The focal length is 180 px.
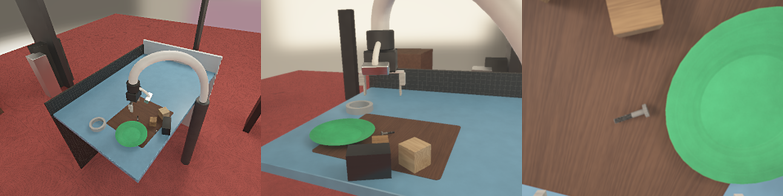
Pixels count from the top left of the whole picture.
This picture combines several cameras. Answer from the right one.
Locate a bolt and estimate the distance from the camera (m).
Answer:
(633, 114), 0.196 m

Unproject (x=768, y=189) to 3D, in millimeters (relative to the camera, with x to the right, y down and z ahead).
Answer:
(154, 122, 245)

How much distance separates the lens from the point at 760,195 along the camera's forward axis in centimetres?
24.7

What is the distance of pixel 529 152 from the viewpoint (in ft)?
0.696

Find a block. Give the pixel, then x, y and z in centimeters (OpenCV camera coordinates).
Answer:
(633, 1), at (-1.5, -7.2, 14.0)

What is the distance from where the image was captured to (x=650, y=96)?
202 millimetres

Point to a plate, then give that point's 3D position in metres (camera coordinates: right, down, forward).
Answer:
[755,96], at (0.111, -0.002, 0.204)

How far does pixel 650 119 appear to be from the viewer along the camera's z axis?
0.209 m

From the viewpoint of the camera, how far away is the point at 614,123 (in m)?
0.208

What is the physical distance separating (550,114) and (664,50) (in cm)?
14.6

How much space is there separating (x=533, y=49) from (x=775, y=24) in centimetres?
23.4

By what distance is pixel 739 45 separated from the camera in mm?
183

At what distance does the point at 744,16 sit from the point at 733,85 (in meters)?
0.066

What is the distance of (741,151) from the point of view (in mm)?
219

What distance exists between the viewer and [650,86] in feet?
0.652

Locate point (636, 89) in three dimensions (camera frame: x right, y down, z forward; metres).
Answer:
(-0.018, -0.009, 0.199)
